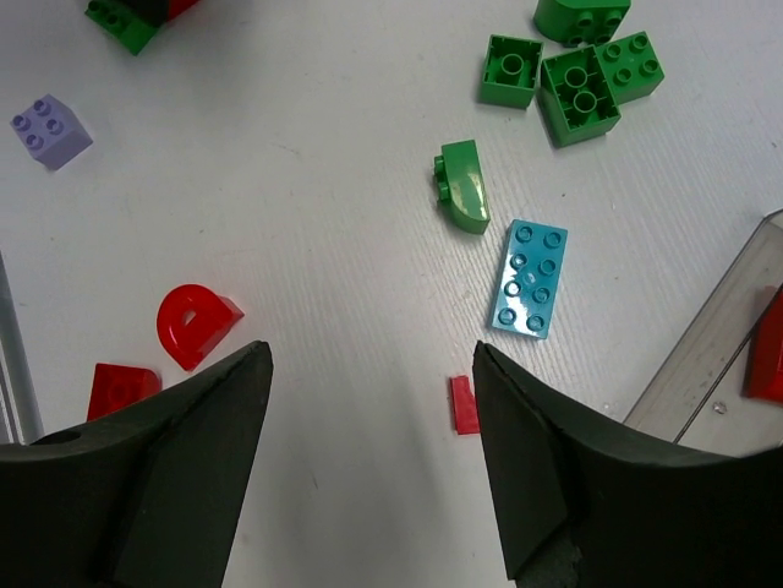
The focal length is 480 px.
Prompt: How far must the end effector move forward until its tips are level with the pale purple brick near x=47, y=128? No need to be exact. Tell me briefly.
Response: Approx. 0.19 m.

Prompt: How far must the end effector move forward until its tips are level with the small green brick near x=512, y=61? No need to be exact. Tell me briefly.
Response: Approx. 0.21 m.

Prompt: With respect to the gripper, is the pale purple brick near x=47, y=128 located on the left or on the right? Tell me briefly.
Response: Looks like left.

